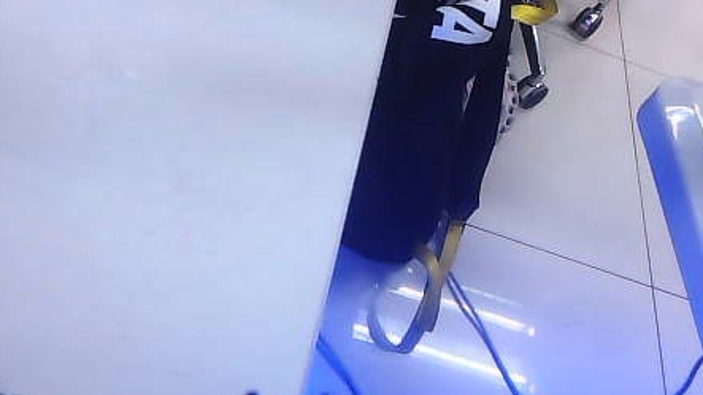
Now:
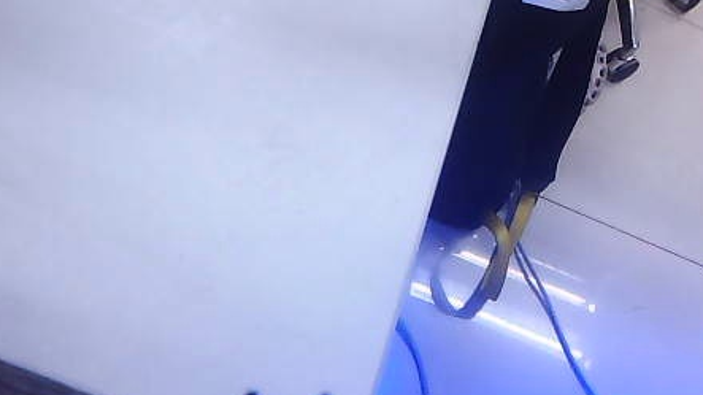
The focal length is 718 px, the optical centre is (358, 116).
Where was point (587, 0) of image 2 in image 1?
[491, 33]
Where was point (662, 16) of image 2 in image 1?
[565, 43]
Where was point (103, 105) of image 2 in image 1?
[7, 165]
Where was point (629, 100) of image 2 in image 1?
[541, 125]
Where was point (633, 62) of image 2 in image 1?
[542, 88]
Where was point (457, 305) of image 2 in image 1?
[395, 340]
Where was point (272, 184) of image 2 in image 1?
[183, 229]
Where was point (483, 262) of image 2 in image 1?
[417, 295]
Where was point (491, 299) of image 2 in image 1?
[427, 331]
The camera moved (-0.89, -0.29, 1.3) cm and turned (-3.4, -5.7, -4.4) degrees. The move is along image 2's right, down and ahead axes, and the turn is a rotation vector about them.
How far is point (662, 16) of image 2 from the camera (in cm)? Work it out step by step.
In image 1: (565, 43)
Lens distortion: small
Corrected for the turn = (565, 43) rotated by (3.4, 5.7, 4.4) degrees = (654, 16)
Shift in x = 654 - 662 = -8 px, too small to triangulate
Estimated depth ~ 163.5 cm
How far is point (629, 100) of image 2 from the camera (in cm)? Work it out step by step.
In image 1: (541, 125)
Lens distortion: small
Corrected for the turn = (541, 125) rotated by (3.4, 5.7, 4.4) degrees = (620, 99)
Shift in x = 620 - 629 = -9 px, too small to triangulate
Estimated depth ~ 145.9 cm
